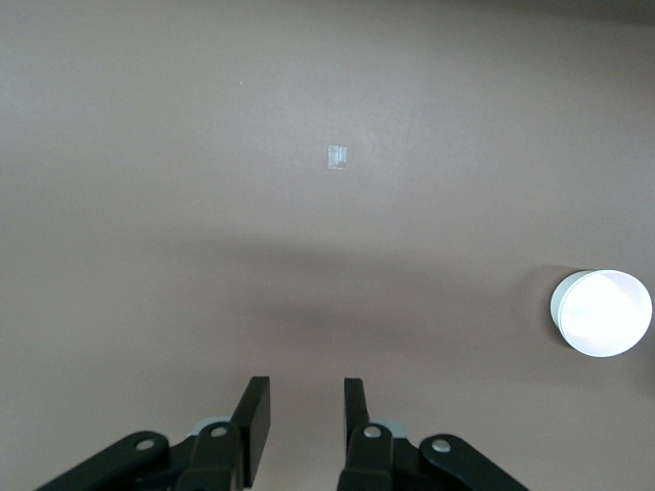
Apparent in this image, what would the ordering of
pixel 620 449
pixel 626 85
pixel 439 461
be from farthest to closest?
pixel 620 449 → pixel 626 85 → pixel 439 461

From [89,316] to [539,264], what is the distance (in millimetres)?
660

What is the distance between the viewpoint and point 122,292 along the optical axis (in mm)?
579

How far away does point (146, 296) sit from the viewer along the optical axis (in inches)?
22.80

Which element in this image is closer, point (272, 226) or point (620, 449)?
point (272, 226)

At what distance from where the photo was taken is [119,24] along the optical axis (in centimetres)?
52.0

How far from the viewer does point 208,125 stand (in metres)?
0.538

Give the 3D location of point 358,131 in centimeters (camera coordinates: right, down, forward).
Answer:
(3.8, -16.0, 53.5)

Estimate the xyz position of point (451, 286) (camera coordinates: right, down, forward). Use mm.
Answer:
(173, 53, 565)

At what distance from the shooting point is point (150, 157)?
547 mm

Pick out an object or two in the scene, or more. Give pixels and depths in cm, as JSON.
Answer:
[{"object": "round pale bowl", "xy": [601, 312], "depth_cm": 55.4}]

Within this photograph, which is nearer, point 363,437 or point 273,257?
point 363,437

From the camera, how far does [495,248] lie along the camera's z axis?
555 mm

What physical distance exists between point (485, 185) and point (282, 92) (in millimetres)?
302

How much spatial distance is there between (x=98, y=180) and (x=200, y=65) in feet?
0.702

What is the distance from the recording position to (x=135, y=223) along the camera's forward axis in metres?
0.562

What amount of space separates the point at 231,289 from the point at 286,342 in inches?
4.34

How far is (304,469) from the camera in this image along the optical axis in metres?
0.618
